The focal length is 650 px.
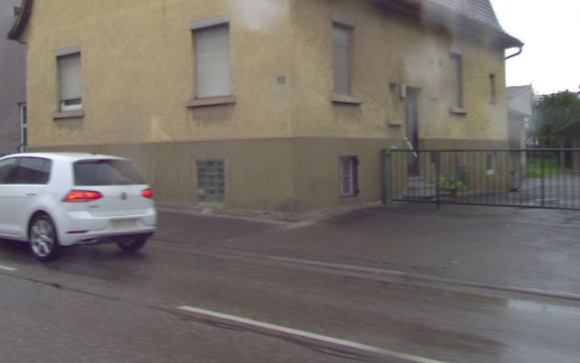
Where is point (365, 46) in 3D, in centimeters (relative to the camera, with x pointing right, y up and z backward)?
(164, 287, -1449)

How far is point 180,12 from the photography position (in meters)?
13.6

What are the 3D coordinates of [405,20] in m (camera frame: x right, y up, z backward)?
(2.75, 3.78, -16.08)

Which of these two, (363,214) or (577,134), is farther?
(577,134)

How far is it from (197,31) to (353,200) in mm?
4698

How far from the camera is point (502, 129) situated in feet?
70.9

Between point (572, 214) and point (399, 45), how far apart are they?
201 inches

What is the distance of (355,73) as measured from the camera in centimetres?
1409

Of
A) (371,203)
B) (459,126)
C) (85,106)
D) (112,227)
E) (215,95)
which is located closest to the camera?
(112,227)

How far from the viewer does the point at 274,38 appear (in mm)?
12232

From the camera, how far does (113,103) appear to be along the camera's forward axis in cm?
1494

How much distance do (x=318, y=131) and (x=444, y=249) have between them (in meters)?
3.92

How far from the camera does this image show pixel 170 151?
13815mm

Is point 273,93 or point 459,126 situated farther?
point 459,126

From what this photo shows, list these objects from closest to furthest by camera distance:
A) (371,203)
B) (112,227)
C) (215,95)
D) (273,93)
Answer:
(112,227)
(273,93)
(215,95)
(371,203)

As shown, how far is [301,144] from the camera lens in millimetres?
12289

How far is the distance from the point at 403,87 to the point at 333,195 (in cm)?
388

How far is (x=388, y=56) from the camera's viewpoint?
1532 centimetres

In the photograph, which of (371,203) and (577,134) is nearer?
(371,203)

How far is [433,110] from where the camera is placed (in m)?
17.3

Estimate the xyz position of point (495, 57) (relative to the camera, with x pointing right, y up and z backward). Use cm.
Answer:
(630, 374, -2114)

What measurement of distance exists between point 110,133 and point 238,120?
3.94m

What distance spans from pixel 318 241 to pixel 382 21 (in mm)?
6470
